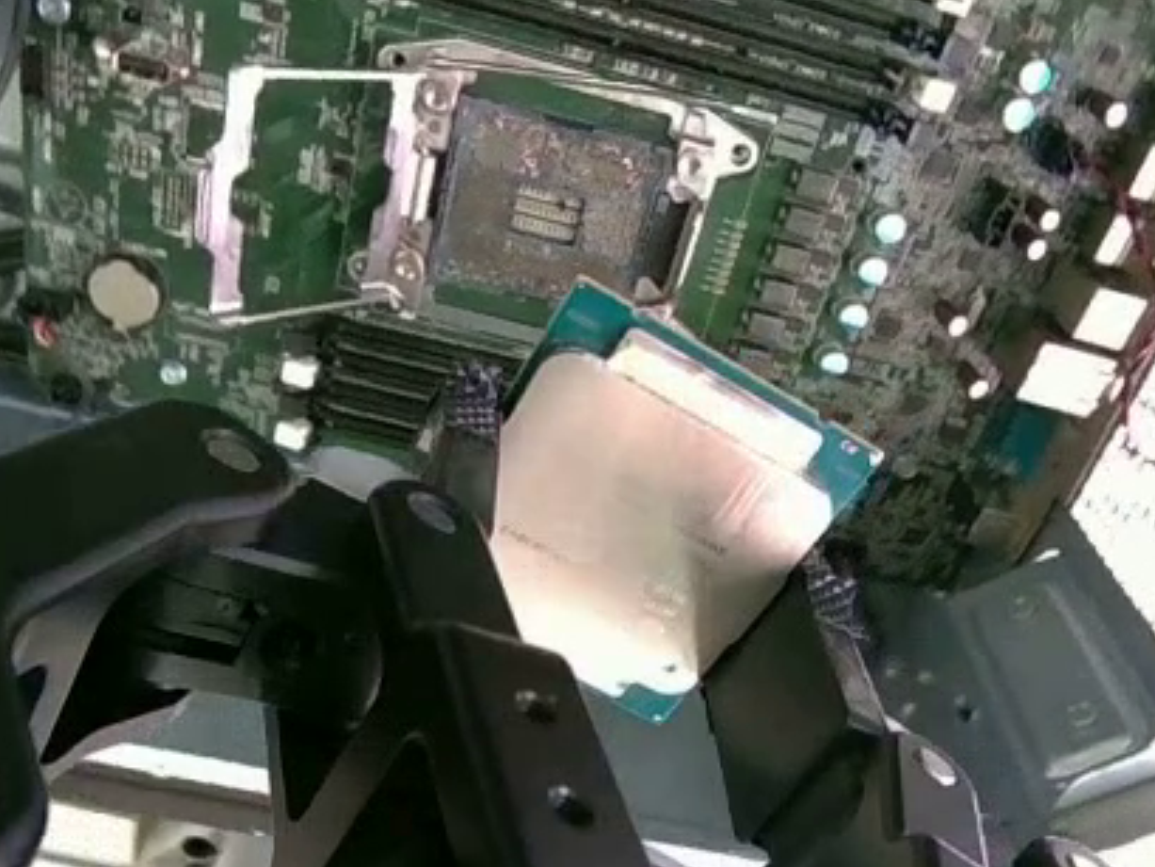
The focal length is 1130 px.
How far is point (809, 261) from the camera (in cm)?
31.5
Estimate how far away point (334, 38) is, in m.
0.286
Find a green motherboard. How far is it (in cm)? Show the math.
Location: (331, 159)
Endpoints: (29, 258), (1066, 258)
Apparent size = 1066 - 29 = 1037 px
Actual size ≈ 29.5 cm
Depth = focal length · actual size / apparent size = 1130 · 29.5 / 1037 = 32.1 cm
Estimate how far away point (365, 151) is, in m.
0.302
